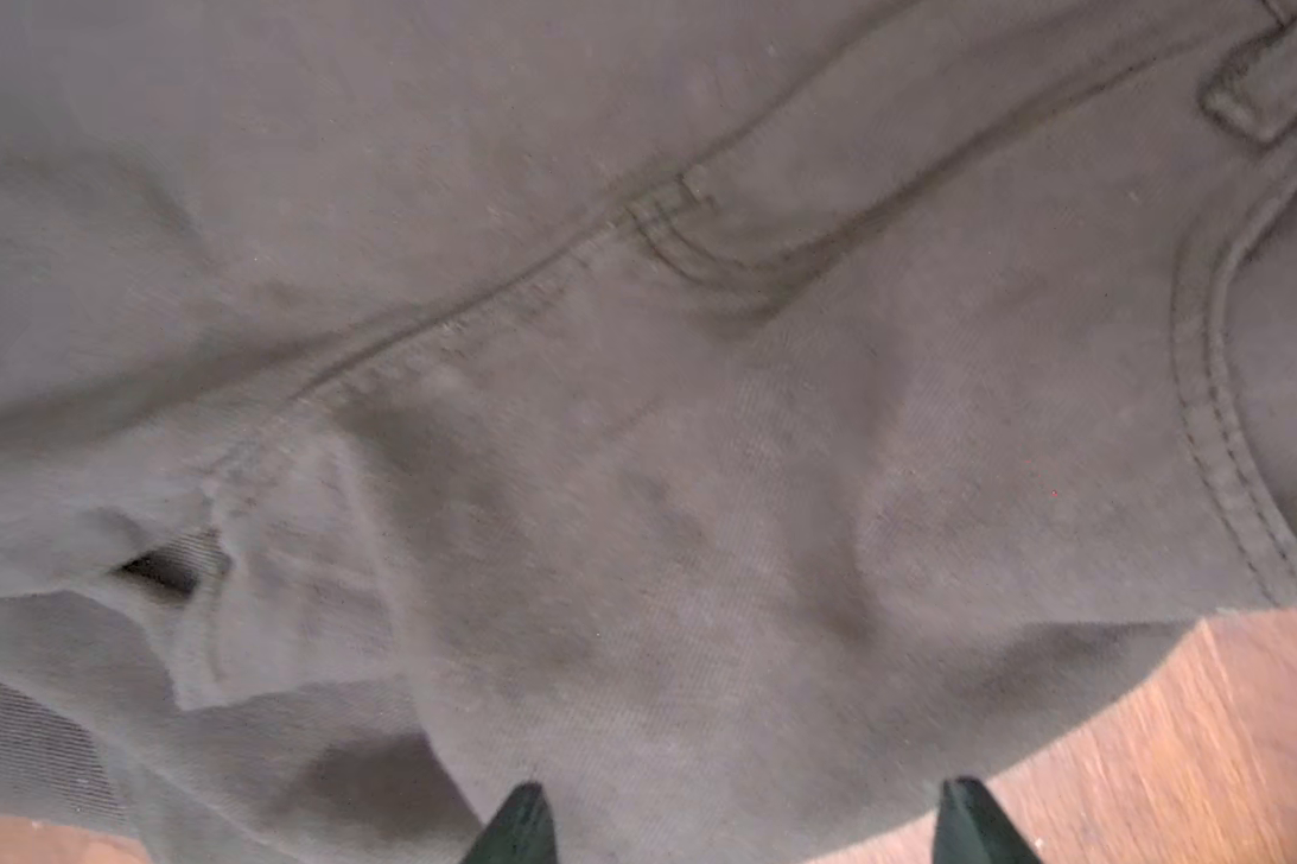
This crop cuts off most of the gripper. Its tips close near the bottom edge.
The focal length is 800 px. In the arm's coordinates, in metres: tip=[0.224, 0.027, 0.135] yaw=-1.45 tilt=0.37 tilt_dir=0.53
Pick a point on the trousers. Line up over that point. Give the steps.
Trousers: pixel (566, 233)
Spot straight below the gripper: (799, 573)
Error right in the picture ≈ -0.063 m
Error up in the picture ≈ 0.069 m
Picture right, in the arm's axes = (cos(yaw), sin(yaw)) = (cos(-1.45), sin(-1.45)) = (0.121, -0.993)
Picture up, in the arm's axes = (-sin(yaw), cos(yaw)) = (0.993, 0.121)
Move = error right × picture right + error up × picture up = -0.063 × (0.121, -0.993) + 0.069 × (0.993, 0.121) = (0.061, 0.071) m
Goal = tip + move = (0.224, 0.027) + (0.061, 0.071) = (0.285, 0.098) m
Distance to move = √(0.061² + 0.071²) = 0.094 m
Lined up to begin with (within 0.02 m)? 0.094 ≥ 0.02, so no
